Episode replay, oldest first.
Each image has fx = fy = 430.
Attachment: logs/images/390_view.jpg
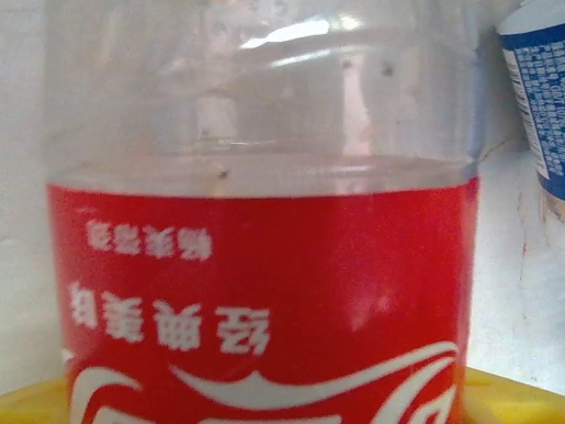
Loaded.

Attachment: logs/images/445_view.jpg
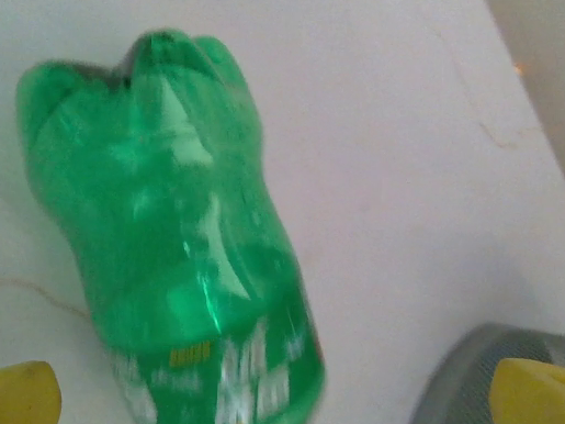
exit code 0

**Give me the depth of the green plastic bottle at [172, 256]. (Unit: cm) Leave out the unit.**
9.9

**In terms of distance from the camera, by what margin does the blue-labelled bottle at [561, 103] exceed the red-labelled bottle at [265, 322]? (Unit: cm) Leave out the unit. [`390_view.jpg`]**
4.7

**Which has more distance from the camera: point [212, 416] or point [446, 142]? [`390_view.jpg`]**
point [446, 142]

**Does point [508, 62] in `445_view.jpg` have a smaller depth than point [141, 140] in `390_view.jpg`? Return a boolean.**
false

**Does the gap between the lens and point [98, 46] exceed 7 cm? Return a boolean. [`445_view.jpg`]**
true

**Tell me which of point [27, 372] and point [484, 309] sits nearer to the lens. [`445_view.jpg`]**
point [27, 372]

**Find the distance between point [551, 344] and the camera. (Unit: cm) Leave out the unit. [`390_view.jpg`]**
14.4

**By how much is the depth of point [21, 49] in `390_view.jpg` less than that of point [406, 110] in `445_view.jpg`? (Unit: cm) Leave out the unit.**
16.5

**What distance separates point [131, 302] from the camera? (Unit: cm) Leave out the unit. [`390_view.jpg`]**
4.8

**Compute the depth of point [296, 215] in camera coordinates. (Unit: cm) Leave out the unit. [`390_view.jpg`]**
4.6

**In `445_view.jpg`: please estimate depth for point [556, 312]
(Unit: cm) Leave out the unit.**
40.4

